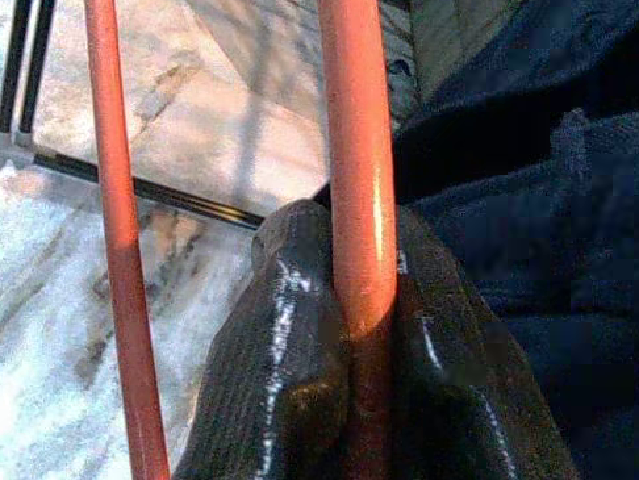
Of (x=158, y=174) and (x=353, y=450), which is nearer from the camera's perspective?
(x=353, y=450)

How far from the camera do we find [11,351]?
2.154 ft

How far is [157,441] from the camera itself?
116 mm

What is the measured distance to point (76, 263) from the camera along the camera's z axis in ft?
2.40

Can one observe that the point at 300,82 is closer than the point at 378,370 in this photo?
No

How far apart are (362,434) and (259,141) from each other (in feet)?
3.00

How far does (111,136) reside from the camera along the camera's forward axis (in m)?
0.13

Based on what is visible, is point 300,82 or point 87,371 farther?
point 300,82

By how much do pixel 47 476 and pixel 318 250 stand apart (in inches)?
27.48

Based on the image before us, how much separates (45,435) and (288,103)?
2.236ft

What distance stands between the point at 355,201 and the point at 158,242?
0.77 metres

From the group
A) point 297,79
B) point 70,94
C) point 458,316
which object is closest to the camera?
point 458,316

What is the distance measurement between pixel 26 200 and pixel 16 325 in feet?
0.58

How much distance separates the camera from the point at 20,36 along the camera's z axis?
584mm

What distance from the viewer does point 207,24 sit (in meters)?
1.00

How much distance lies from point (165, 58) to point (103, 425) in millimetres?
611

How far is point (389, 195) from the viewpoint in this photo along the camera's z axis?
68 millimetres

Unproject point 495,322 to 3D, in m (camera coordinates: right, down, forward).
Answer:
(0.021, 0.010, 0.064)

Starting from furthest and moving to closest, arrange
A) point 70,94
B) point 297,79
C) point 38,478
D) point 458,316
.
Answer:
1. point 297,79
2. point 70,94
3. point 38,478
4. point 458,316

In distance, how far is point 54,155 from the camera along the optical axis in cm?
71.9

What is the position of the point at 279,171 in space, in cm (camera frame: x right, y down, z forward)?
(-7.2, -12.2, 94.7)

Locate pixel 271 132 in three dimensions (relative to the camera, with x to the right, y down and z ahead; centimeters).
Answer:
(-8.9, -19.9, 97.3)

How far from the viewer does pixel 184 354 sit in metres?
0.76
